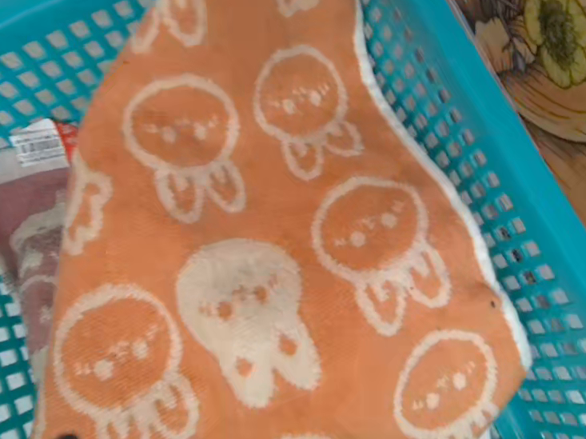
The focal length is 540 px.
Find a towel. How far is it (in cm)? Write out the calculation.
Location: (293, 353)
Opposite edges: (67, 205), (463, 205)
Apparent span = 463 - 67 = 396 px
Physical span ~ 16.5 cm
Depth = focal length * physical span / apparent span = 540 * 16.5 / 396 = 22.5 cm
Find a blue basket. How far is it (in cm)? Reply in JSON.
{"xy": [5, 63], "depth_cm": 23.9}
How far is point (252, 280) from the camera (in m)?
0.221
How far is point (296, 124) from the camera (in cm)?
25.0
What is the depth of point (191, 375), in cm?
21.8
